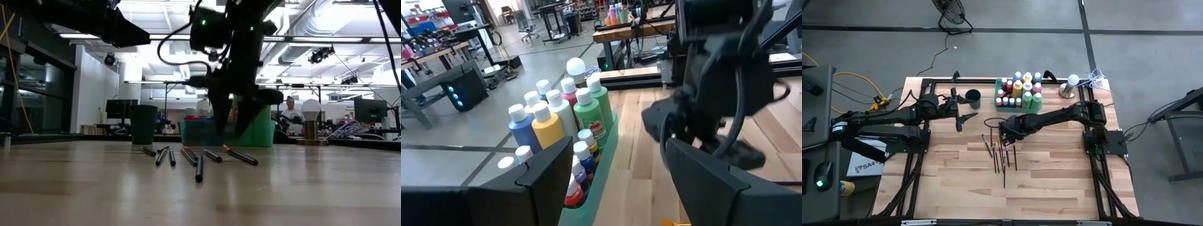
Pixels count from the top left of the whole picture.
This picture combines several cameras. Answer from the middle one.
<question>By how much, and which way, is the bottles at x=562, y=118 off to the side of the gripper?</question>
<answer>Left: 8.9cm.</answer>
